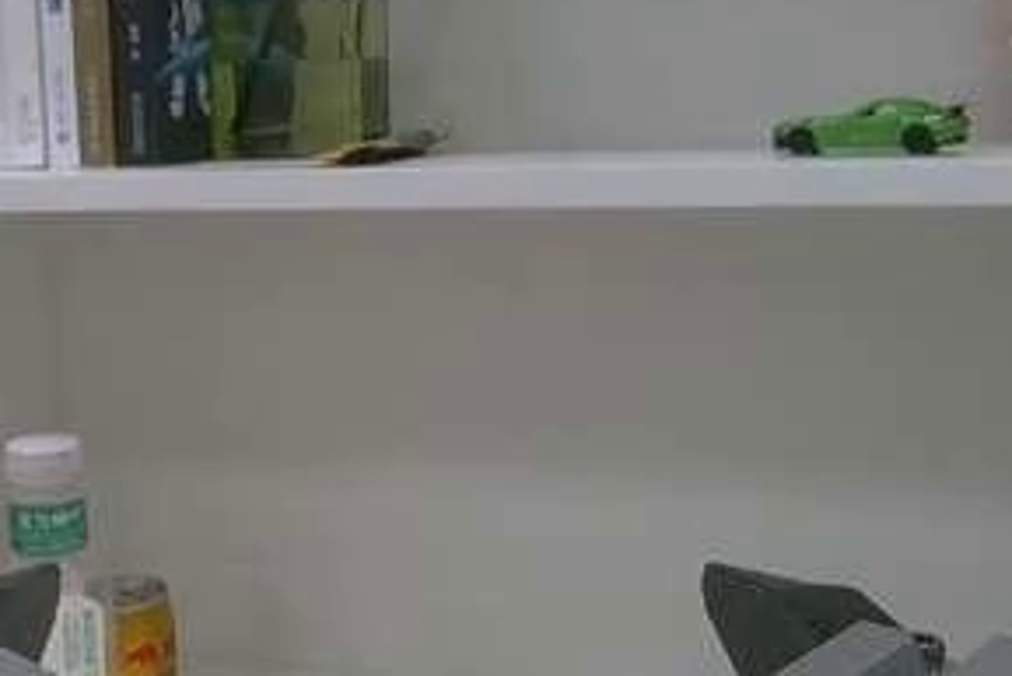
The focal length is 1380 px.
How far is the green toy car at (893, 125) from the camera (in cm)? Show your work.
Actual size: about 8.0 cm
Edges: (775, 129), (967, 124)
Apparent size = sqrt((967 - 775)^2 + (129 - 124)^2) = 192 px
Depth = focal length * actual size / apparent size = 1380 * 8.0 / 192 = 57.5 cm
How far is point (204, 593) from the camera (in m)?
0.941
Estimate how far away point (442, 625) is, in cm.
89.2
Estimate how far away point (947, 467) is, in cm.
78.7
